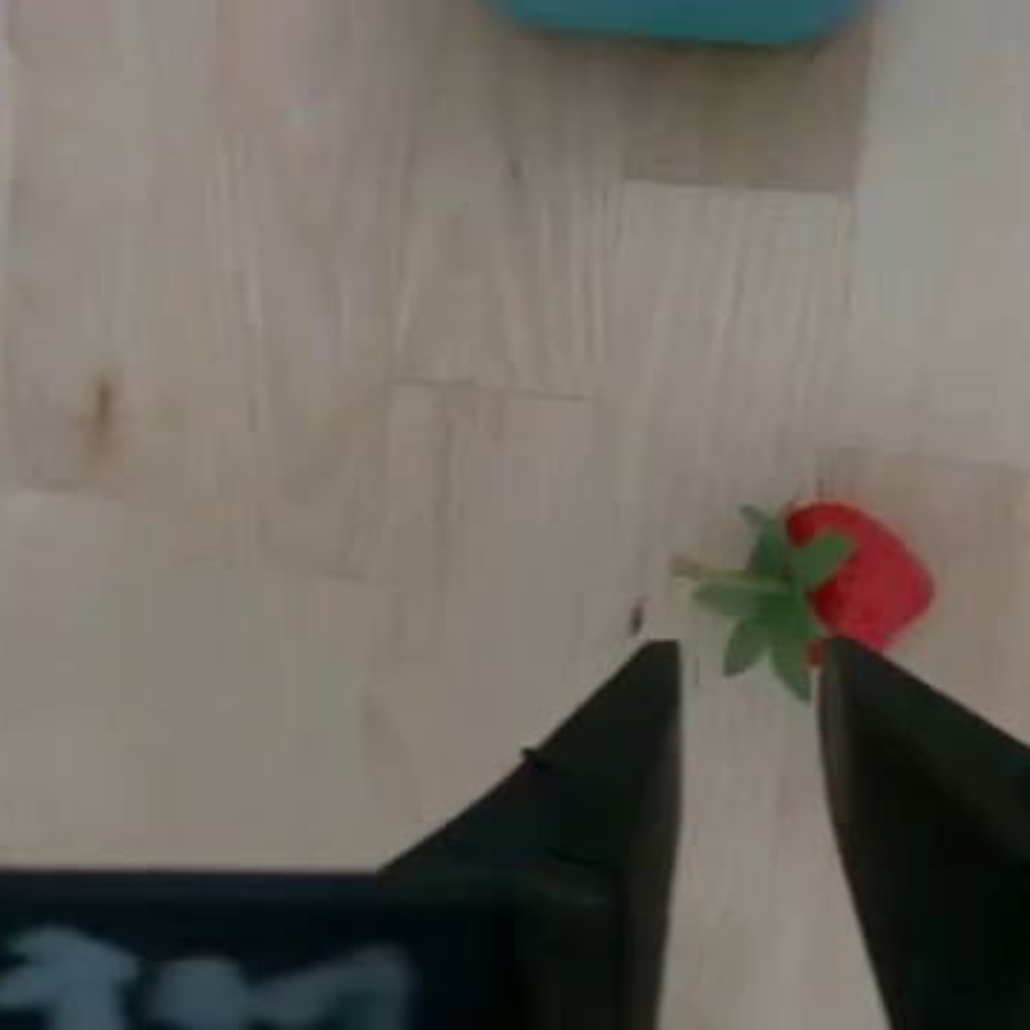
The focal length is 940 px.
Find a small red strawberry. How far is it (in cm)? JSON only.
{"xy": [830, 582], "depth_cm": 17.4}
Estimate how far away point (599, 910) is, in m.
0.05
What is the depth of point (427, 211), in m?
0.20
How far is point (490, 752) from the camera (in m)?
0.21
